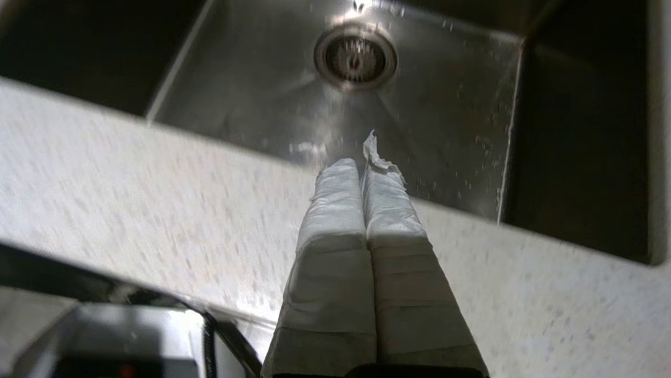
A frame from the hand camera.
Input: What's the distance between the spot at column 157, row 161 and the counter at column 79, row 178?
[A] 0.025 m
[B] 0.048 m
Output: [B] 0.048 m
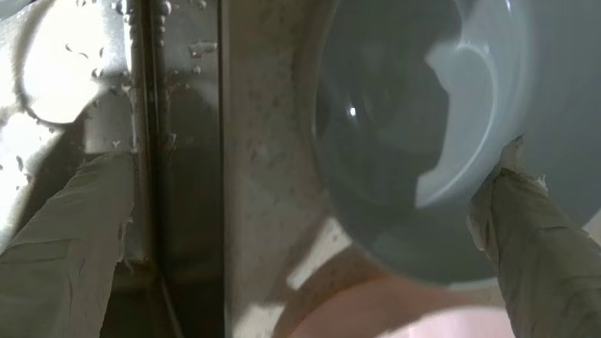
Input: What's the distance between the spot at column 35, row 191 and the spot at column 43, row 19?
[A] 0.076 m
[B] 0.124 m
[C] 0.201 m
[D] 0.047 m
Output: [B] 0.124 m
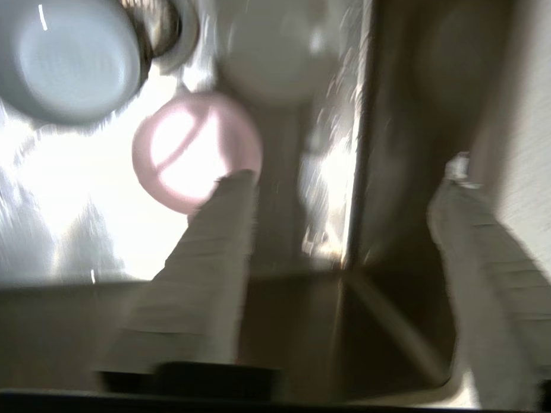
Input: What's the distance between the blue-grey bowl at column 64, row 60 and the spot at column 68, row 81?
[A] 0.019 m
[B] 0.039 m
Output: [A] 0.019 m
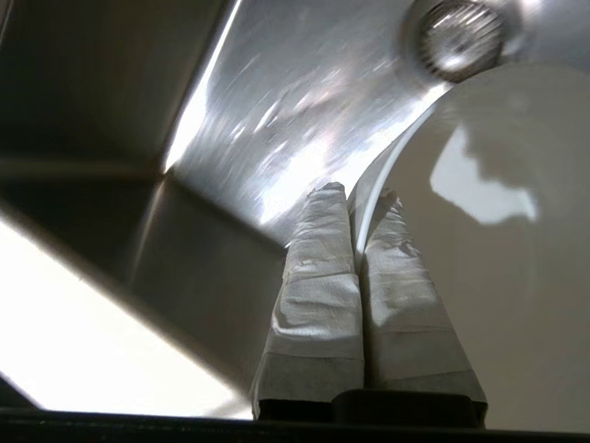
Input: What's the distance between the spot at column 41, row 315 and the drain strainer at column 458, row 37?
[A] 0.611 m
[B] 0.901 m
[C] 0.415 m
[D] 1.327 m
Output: [C] 0.415 m
